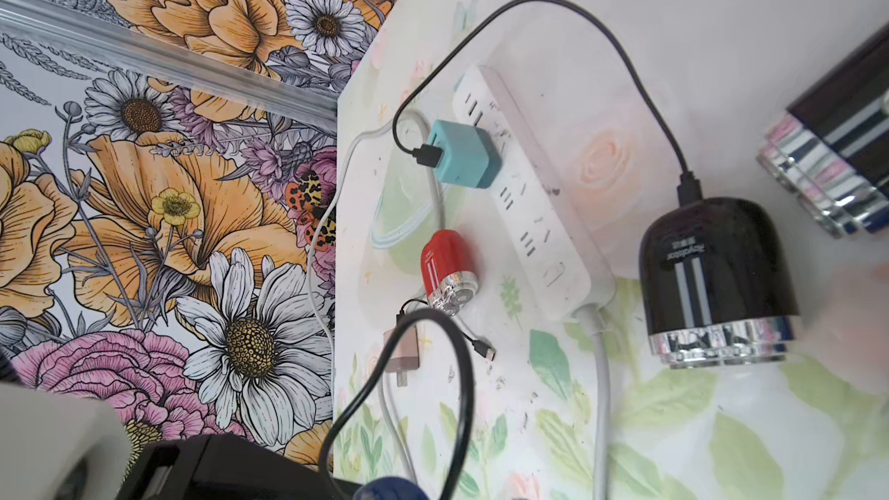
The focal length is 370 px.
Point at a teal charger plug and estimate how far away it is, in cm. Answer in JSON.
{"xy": [470, 163], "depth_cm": 26.8}
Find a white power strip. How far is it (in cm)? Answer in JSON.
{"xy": [567, 270], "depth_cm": 22.9}
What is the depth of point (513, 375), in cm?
29.8
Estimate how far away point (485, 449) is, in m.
0.323
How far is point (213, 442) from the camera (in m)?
0.150
